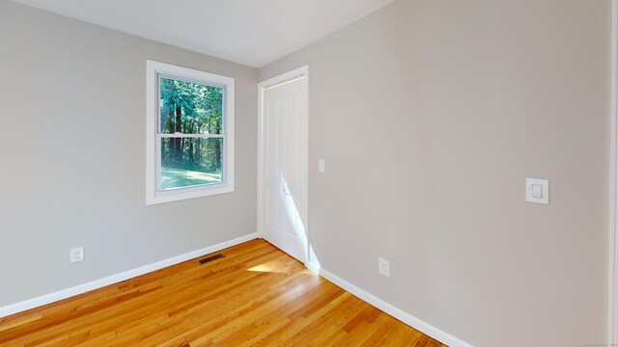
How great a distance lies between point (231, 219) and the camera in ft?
10.6

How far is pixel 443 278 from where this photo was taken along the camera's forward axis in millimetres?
1634

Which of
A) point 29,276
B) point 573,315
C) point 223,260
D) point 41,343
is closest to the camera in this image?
point 573,315

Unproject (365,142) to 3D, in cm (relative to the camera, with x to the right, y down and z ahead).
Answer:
(48, -27, 208)

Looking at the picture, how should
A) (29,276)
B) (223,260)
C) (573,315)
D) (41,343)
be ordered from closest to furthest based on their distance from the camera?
(573,315), (41,343), (29,276), (223,260)

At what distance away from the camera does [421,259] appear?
1.74m

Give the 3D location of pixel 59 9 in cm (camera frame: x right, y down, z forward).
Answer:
(-200, -132, 195)

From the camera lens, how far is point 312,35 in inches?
92.5

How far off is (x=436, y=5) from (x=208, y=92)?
251 centimetres

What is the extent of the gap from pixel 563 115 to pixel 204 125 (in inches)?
122

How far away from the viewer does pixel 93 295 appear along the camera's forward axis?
2189mm

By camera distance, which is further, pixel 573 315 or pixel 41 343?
pixel 41 343

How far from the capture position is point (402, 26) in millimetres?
1771

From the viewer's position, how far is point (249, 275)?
2.52 metres

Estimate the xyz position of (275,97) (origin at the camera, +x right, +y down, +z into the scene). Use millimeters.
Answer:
(-423, -963, 3090)

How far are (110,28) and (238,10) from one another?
1296mm

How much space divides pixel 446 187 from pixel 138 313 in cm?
252

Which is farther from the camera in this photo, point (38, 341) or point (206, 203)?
point (206, 203)

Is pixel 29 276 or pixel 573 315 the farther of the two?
pixel 29 276

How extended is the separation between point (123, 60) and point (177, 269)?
2189 mm

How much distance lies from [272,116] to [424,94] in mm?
1951

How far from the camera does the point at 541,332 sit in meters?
1.27

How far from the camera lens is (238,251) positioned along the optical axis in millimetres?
3088
